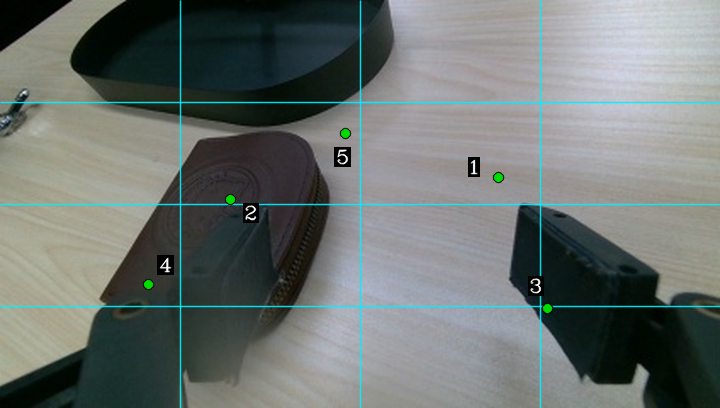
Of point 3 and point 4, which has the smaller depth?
point 3

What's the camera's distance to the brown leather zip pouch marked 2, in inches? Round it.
7 inches

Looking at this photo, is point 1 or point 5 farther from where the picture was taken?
point 5

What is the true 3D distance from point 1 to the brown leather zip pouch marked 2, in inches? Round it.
5 inches

